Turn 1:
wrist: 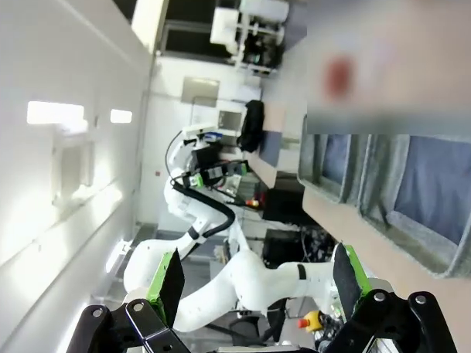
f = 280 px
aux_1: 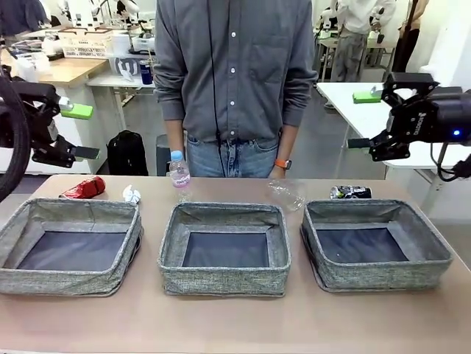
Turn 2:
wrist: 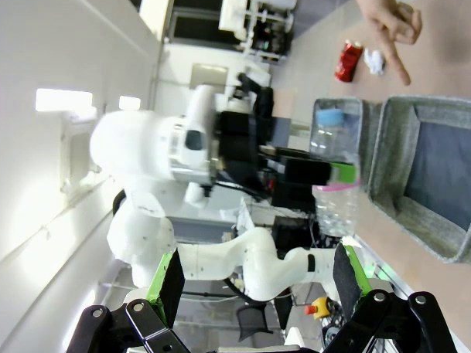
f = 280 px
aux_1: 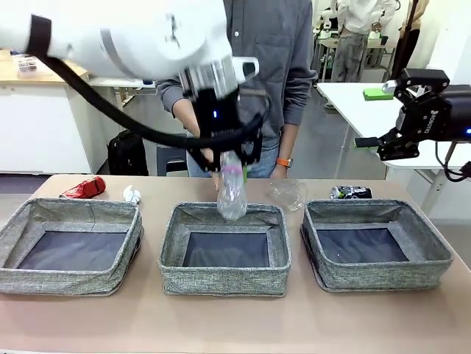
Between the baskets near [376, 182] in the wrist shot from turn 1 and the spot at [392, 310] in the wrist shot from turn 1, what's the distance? The distance of the baskets near [376, 182] in the wrist shot from turn 1 from the spot at [392, 310] in the wrist shot from turn 1 is about 0.50 m.
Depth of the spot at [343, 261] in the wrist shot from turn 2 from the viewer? The spot at [343, 261] in the wrist shot from turn 2 appears at a camera distance of 0.12 m.
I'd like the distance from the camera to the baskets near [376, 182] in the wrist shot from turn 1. The baskets near [376, 182] in the wrist shot from turn 1 is at a depth of 0.53 m.
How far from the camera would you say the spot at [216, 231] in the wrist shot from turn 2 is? The spot at [216, 231] in the wrist shot from turn 2 sits 4.89 m from the camera.
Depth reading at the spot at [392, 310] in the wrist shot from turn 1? In camera coordinates, the spot at [392, 310] in the wrist shot from turn 1 has a depth of 0.09 m.
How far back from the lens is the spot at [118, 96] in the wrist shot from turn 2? Measured from the camera, the spot at [118, 96] in the wrist shot from turn 2 is 3.45 m away.
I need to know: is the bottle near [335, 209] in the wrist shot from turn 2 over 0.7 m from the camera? Nope
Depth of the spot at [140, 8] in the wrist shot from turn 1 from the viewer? Looking through the camera, the spot at [140, 8] in the wrist shot from turn 1 is about 4.29 m away.
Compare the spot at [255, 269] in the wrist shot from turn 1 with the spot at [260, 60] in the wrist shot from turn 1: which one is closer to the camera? Between the spot at [255, 269] in the wrist shot from turn 1 and the spot at [260, 60] in the wrist shot from turn 1, the one more in the foreground is the spot at [255, 269] in the wrist shot from turn 1.
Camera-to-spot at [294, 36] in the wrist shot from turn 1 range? Measured from the camera, the spot at [294, 36] in the wrist shot from turn 1 is 3.79 m away.
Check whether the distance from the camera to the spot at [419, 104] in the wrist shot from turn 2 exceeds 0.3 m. Yep
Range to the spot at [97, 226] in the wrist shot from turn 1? From the look of it, the spot at [97, 226] in the wrist shot from turn 1 is 3.39 m from the camera.
